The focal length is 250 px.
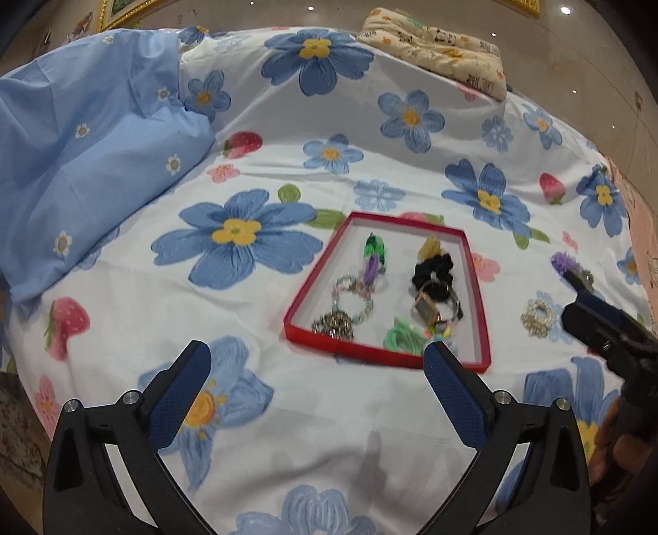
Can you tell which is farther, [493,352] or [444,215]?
[444,215]

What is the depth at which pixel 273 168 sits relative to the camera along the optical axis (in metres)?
0.568

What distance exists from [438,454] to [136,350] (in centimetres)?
29.0

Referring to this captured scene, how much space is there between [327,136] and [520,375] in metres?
0.630

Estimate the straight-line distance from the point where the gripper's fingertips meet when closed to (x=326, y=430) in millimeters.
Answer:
69

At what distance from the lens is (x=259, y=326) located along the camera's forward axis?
0.264 metres

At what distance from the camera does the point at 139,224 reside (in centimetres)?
40.1

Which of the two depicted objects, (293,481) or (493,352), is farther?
(493,352)

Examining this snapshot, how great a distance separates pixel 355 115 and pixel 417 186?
23.0 centimetres

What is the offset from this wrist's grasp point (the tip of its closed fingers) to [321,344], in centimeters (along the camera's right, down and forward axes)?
(0.4, 3.8, 11.1)

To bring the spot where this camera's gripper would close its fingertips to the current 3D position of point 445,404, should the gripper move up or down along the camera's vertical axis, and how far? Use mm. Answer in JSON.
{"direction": "down", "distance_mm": 18}

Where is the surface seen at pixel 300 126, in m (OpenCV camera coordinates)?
(-0.042, -0.368, 0.578)

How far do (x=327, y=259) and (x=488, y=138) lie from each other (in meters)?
0.605

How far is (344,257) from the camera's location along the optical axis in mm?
378

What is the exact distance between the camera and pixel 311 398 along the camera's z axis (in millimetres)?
158

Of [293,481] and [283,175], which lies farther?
[283,175]

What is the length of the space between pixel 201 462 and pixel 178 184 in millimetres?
573

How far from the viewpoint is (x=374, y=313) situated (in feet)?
0.956

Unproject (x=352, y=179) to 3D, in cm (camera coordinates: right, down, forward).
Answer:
(8.0, -20.6, 54.4)

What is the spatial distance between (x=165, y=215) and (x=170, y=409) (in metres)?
0.465

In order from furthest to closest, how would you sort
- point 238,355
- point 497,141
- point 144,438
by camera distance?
point 497,141 → point 238,355 → point 144,438

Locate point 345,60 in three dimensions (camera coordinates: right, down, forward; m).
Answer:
(0.068, -0.513, 0.461)

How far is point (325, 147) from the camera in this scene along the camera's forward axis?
1.918 feet

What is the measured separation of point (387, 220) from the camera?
17.53 inches

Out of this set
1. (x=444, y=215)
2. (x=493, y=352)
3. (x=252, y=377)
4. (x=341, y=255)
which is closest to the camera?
(x=252, y=377)

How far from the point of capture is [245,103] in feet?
1.838

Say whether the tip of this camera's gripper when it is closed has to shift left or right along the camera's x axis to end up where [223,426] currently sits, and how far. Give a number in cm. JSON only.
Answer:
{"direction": "left", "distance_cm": 6.2}
